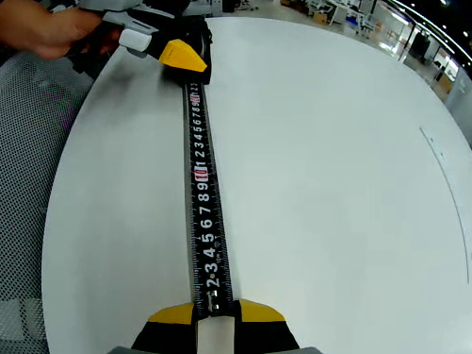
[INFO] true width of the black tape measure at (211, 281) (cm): 2.2
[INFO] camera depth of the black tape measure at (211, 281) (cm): 11.0
